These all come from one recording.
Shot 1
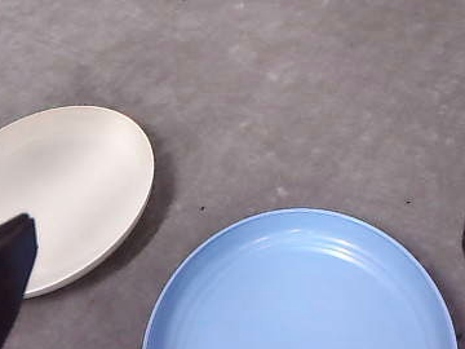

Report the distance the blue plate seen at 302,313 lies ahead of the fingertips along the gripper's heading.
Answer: Around 8.5 in forward.
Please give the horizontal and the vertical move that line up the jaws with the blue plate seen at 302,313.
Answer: Translate 1.4 in to the right and 8.5 in down.
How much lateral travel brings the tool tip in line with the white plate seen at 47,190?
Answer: Best guess: 7.1 in to the left.
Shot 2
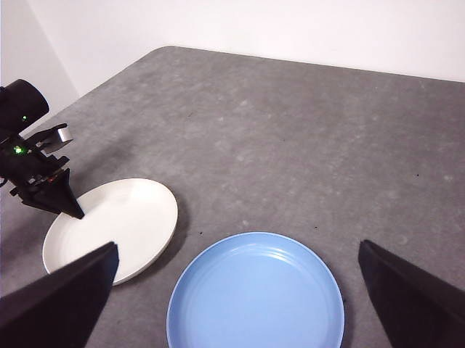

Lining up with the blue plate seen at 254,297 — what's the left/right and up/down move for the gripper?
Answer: 0.8 in to the right and 8.4 in down to line up with the blue plate seen at 254,297.
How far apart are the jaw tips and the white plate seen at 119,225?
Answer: About 16.8 in.
